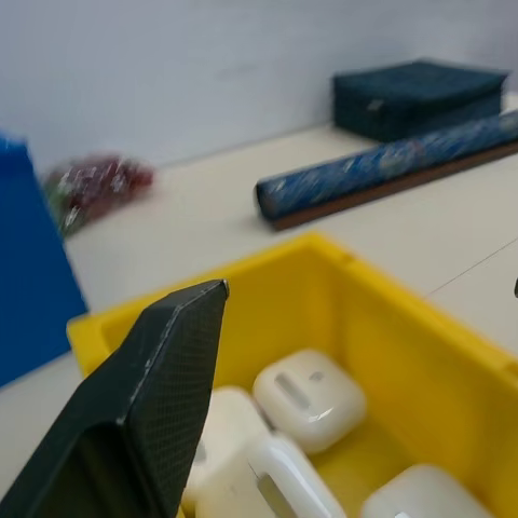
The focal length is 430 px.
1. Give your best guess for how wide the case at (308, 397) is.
About 4.3 centimeters.
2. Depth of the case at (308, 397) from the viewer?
About 20.6 centimeters.
